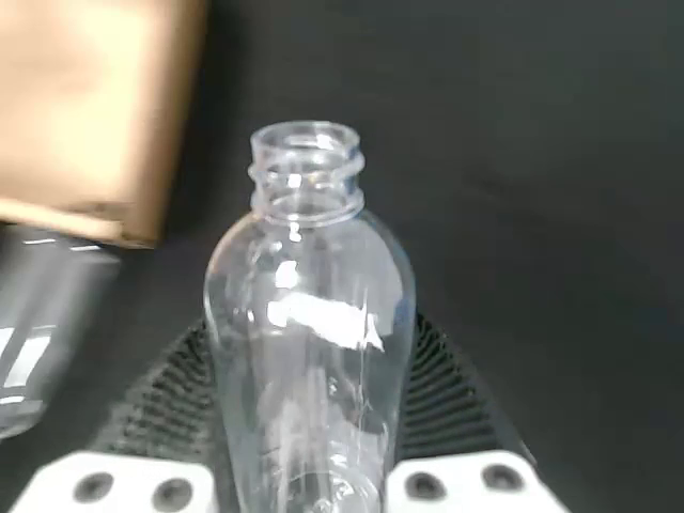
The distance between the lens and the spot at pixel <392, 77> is 0.269m.
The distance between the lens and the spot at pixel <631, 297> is 0.267m.
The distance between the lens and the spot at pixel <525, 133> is 0.267m.
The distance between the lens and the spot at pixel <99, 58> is 0.268m.
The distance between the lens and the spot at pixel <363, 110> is 0.266m.
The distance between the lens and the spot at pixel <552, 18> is 0.271m.
